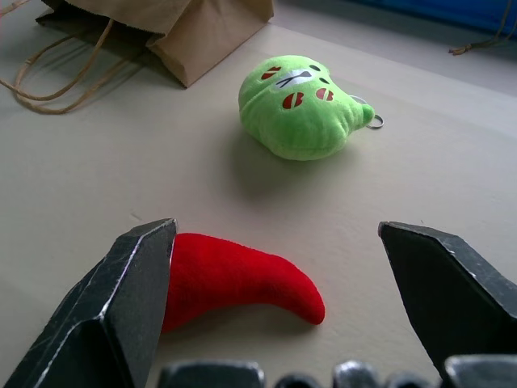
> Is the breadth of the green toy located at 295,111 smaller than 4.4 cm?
no
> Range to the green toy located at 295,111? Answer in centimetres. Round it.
approximately 21 cm
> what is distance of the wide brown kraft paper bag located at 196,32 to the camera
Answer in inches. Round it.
approximately 11 in
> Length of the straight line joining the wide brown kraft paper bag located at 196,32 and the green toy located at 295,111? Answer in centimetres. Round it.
approximately 15 cm
